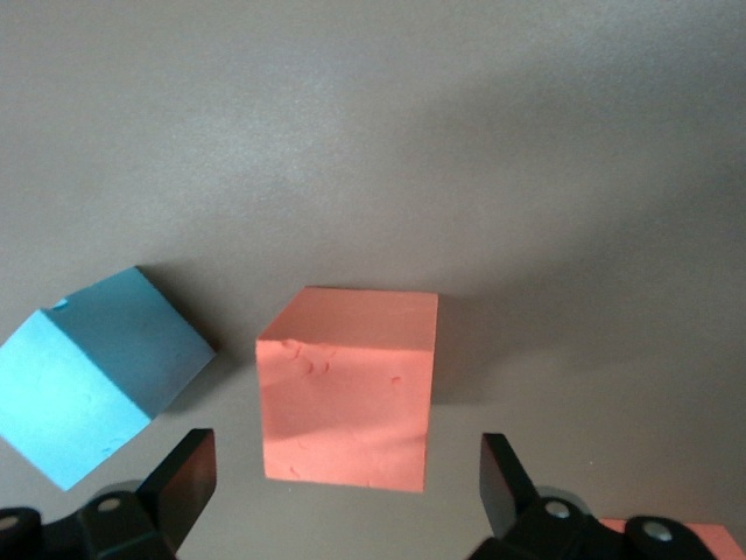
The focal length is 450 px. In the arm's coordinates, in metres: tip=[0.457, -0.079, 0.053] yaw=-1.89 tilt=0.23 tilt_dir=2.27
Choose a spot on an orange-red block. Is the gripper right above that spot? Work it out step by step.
Orange-red block: pixel (349, 391)
Spot straight below the gripper: (348, 453)
Offset right in the image ≈ 0.001 m
Offset up in the image ≈ 0.026 m
Image right, in the arm's axes = (cos(yaw), sin(yaw)) = (cos(-1.89), sin(-1.89)) = (-0.314, -0.949)
Image up, in the arm's axes = (-sin(yaw), cos(yaw)) = (0.949, -0.314)
Move = offset right × image right + offset up × image up = 0.001 × (-0.314, -0.949) + 0.026 × (0.949, -0.314) = (0.024, -0.009) m
New position = tip + move = (0.457, -0.079) + (0.024, -0.009) = (0.481, -0.088) m
Length of the move = √(0.024² + (-0.009)²) = 0.026 m
Lined up (within 0.02 m)? 0.026 ≥ 0.02, so no
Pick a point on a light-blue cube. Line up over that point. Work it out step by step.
Light-blue cube: pixel (93, 377)
Spot straight below the gripper: (348, 453)
Offset right in the image ≈ -0.098 m
Offset up in the image ≈ 0.026 m
Image right, in the arm's axes = (cos(yaw), sin(yaw)) = (cos(-1.89), sin(-1.89)) = (-0.314, -0.949)
Image up, in the arm's axes = (-sin(yaw), cos(yaw)) = (0.949, -0.314)
Move = offset right × image right + offset up × image up = -0.098 × (-0.314, -0.949) + 0.026 × (0.949, -0.314) = (0.055, 0.085) m
New position = tip + move = (0.457, -0.079) + (0.055, 0.085) = (0.512, 0.006) m
Length of the move = √(0.055² + 0.085²) = 0.101 m
Already lined up (within 0.02 m)? 0.101 ≥ 0.02, so no
